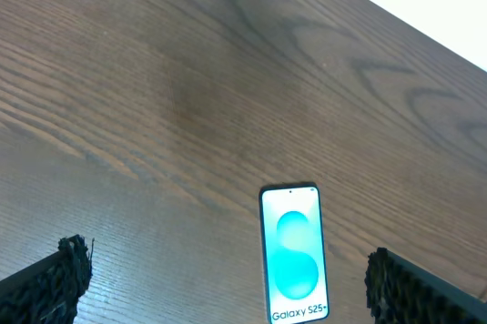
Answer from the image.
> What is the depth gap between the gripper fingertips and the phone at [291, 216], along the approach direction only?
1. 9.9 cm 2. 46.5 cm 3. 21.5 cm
3
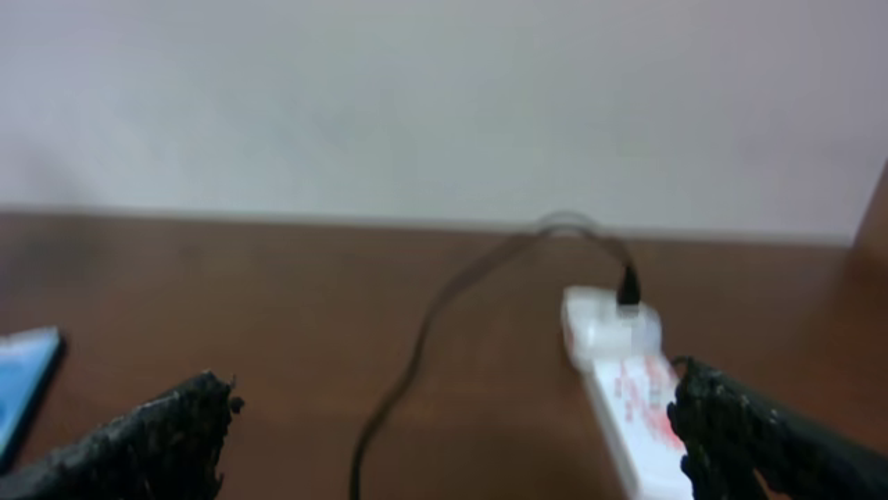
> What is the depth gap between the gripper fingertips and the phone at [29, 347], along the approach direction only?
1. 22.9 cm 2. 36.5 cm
1
